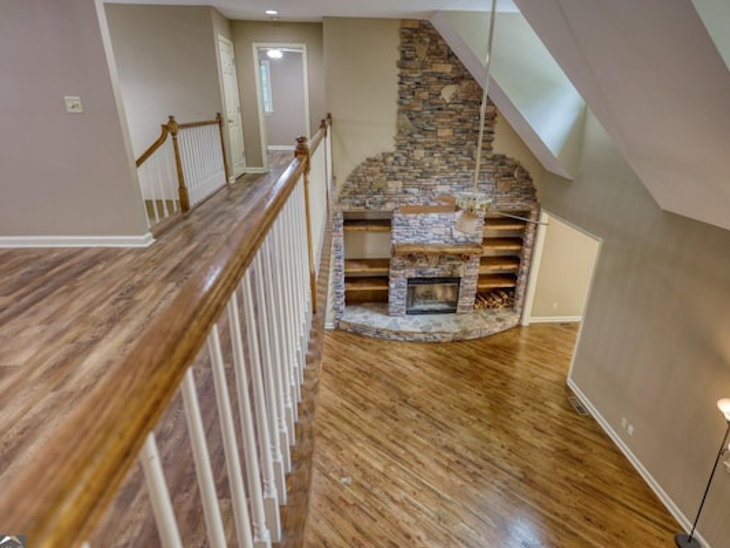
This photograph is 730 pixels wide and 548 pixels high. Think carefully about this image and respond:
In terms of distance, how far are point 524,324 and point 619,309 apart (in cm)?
263

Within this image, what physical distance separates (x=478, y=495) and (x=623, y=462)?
6.00 ft

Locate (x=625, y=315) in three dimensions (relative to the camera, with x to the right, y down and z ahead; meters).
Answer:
(2.99, 0.47, 4.54)

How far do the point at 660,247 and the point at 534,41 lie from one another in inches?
109

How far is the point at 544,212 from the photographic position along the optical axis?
6.47 metres

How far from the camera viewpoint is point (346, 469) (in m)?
4.19

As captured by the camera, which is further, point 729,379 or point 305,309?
point 729,379

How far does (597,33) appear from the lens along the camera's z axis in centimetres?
243

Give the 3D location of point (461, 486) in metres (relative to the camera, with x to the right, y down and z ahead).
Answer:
(0.98, 2.14, 4.03)

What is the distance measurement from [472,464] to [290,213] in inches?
151

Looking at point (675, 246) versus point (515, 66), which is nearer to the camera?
point (675, 246)

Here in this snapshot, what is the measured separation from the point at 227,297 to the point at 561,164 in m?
5.74

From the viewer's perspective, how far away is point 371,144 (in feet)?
20.0

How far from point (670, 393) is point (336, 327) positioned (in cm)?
467

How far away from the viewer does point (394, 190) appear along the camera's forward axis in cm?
638

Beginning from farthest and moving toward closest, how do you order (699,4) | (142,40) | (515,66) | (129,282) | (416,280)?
(416,280) > (142,40) > (515,66) > (129,282) > (699,4)

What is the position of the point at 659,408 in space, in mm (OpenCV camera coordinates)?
(2998, 1367, 4011)

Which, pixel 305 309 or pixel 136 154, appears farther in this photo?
pixel 136 154

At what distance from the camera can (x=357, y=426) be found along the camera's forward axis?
15.7 feet

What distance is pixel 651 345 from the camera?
4.12 m

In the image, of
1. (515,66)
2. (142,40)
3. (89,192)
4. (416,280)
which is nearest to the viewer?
(89,192)

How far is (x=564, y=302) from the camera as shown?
285 inches

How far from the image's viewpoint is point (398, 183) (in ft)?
20.8
